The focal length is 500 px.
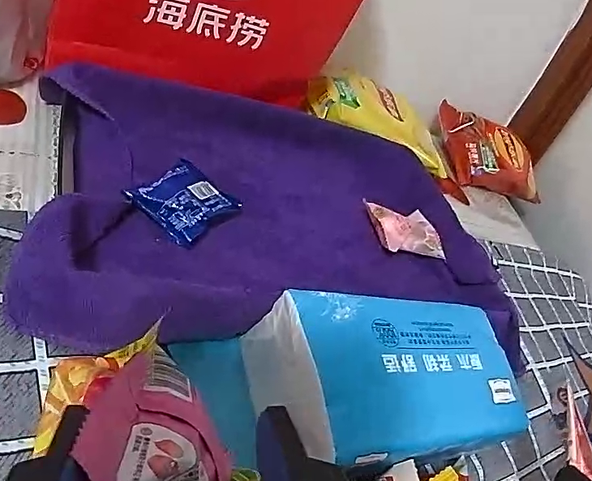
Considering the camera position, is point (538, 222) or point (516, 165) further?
point (538, 222)

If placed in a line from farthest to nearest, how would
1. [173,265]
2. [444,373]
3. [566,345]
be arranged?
[566,345]
[173,265]
[444,373]

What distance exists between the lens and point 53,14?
30.6cm

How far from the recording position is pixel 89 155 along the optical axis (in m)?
0.30

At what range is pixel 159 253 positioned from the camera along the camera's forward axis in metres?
0.28

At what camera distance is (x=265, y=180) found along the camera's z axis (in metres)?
0.39

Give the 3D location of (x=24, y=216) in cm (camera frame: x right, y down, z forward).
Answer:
(-15.0, -1.6, 24.9)

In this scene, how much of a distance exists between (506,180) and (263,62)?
0.41m

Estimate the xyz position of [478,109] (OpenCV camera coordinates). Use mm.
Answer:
(289, -202, 724)

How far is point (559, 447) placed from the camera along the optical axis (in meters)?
0.36

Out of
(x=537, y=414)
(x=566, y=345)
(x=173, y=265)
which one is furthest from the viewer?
(x=566, y=345)

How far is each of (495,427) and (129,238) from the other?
0.23m

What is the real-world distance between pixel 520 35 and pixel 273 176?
503 mm

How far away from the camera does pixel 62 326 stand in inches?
8.09

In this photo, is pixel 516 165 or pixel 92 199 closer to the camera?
pixel 92 199

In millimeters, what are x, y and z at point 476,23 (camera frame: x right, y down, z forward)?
(258, -292, 604)

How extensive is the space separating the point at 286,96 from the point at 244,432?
294 mm

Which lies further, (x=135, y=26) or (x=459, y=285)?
(x=459, y=285)

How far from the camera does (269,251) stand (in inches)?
12.96

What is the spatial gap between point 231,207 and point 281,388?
139mm

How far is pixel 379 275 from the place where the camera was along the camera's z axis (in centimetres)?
36.9

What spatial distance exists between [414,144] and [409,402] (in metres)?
0.36

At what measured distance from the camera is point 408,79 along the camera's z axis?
63.5 centimetres
